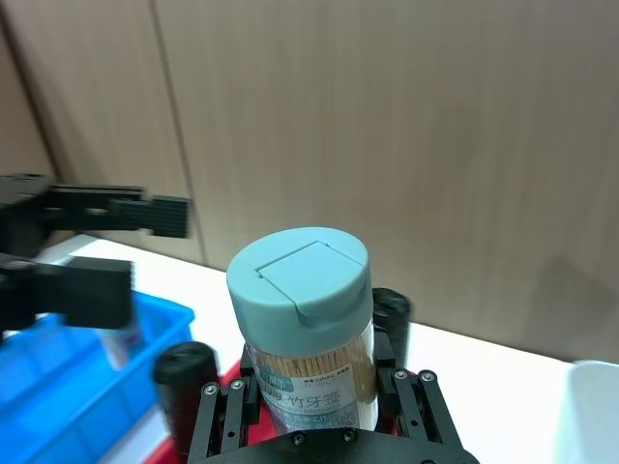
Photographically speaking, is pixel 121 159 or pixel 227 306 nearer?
pixel 227 306

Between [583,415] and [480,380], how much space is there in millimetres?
129

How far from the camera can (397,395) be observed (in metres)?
0.128

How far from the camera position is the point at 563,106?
356mm

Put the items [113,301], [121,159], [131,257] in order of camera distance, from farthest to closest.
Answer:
[131,257]
[121,159]
[113,301]

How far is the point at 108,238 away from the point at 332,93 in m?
0.634

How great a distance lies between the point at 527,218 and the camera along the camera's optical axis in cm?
41.2

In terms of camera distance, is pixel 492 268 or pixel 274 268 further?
pixel 492 268

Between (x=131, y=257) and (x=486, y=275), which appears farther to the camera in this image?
(x=131, y=257)

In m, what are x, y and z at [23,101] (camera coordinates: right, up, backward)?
(-0.565, 0.262, -0.750)

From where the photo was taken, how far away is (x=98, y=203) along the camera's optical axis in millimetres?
168

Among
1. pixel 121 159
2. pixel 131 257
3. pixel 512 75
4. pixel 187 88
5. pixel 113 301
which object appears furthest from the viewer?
pixel 131 257

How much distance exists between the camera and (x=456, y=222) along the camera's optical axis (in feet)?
1.486

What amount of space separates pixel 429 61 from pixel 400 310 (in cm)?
26.5

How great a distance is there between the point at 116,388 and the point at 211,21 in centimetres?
45.8

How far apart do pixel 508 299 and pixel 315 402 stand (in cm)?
41.9

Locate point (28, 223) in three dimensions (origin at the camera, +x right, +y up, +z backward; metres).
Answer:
(-0.106, 0.003, -0.143)

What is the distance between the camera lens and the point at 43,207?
15.6cm

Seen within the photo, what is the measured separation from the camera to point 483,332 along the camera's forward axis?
49.5 centimetres

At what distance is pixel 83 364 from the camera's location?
49.6 cm

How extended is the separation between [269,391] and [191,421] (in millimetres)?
179

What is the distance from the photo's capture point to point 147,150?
665 millimetres

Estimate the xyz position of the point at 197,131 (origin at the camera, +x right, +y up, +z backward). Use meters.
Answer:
(-0.172, 0.157, -0.593)
